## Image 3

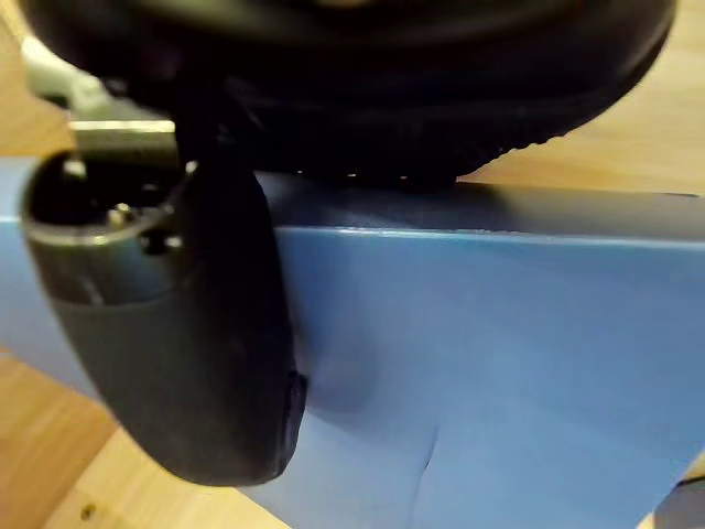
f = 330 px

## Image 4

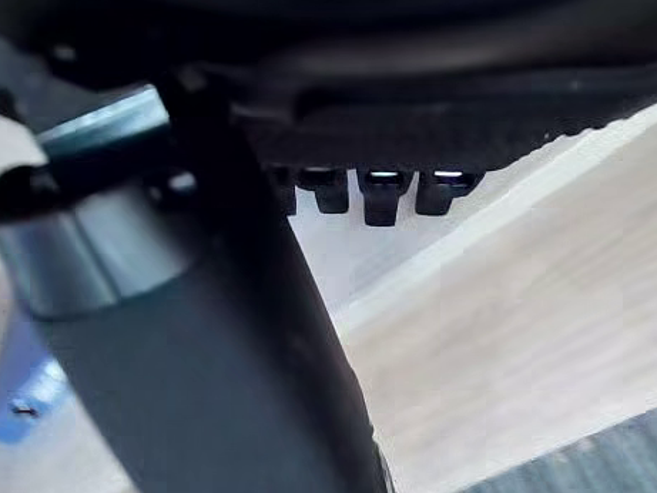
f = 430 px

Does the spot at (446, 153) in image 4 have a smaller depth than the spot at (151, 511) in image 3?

yes

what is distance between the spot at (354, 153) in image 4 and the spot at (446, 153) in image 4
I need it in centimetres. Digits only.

1.8

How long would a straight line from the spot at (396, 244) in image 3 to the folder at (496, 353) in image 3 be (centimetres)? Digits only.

3.4

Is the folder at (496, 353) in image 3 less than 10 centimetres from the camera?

yes

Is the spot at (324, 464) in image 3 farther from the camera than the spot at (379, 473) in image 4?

yes

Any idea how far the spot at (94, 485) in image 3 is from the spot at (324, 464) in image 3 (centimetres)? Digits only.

36.1

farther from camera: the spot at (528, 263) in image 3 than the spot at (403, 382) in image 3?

no

